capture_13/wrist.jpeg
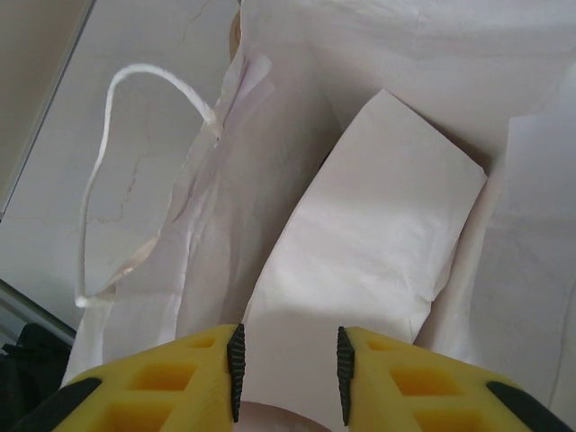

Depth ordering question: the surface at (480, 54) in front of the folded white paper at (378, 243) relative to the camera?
Yes

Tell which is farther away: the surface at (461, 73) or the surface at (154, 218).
The surface at (154, 218)

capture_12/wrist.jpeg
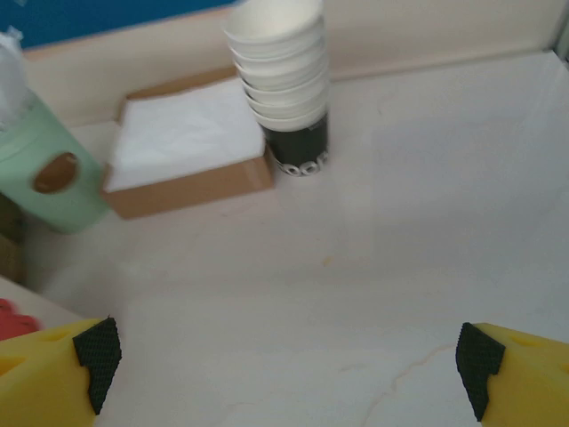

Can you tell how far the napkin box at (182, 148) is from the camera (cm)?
45.3 cm

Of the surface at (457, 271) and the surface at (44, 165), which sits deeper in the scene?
The surface at (44, 165)

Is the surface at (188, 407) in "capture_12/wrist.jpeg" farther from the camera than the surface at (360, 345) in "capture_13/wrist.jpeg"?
Yes

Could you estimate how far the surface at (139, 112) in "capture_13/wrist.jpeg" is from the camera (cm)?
46.9 cm

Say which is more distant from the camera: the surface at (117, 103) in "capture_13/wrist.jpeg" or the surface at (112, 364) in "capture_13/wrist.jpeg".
The surface at (117, 103) in "capture_13/wrist.jpeg"

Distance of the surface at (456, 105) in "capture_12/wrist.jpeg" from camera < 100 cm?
Yes

